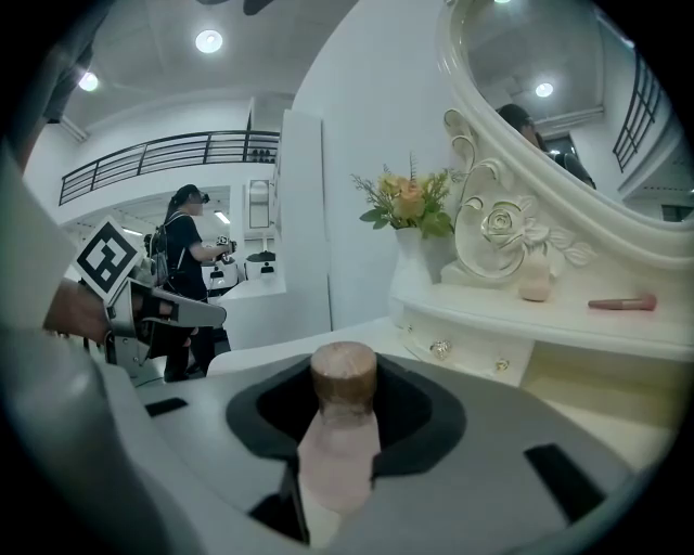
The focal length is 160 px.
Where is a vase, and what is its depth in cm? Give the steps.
Location: (410, 278)
Edges: (394, 276), (431, 280)
Size in pixels = √((431 - 394)² + (280 - 276)²) = 37 px
Physical size ≈ 7.3 cm
Distance = focal length · physical size / size in pixels = 160 · 7.3 / 37 = 31.6 cm
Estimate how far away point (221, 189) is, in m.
2.267
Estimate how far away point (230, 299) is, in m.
0.702
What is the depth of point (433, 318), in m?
0.172
